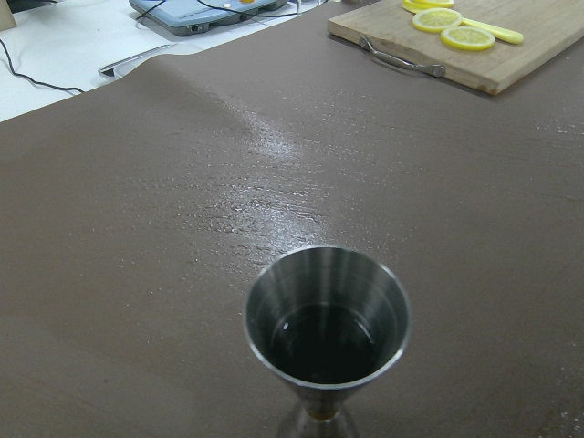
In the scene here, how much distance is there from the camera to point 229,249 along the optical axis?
0.945ft

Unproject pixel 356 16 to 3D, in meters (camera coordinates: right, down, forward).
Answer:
(0.083, -0.267, 0.552)

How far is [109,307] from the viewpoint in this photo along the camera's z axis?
25.6cm

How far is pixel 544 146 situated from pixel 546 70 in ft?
0.525

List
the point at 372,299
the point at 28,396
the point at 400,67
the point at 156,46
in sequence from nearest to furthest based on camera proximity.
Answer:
the point at 372,299
the point at 28,396
the point at 400,67
the point at 156,46

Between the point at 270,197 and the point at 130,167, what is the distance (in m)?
0.125

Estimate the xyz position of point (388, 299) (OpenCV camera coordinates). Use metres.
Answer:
(0.028, 0.023, 0.126)

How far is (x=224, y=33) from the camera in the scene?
0.820 metres

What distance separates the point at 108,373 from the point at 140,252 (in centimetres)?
8.6

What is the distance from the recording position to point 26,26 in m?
0.873

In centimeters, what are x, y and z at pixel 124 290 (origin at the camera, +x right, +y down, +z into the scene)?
(-10.5, 4.3, 26.4)

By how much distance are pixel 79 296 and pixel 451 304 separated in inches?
8.92

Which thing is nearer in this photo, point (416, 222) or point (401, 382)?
point (401, 382)

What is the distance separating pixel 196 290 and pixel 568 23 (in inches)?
22.59

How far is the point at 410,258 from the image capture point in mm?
280

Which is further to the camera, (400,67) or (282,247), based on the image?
(400,67)

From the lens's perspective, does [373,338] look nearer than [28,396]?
Yes

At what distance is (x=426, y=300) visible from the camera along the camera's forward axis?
0.841ft

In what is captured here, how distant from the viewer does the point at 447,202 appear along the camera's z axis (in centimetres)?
31.9

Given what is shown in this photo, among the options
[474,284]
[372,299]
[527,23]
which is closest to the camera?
[372,299]

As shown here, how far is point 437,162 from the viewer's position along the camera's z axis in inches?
13.98

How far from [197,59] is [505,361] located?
1.468ft

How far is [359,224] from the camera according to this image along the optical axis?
30.3cm
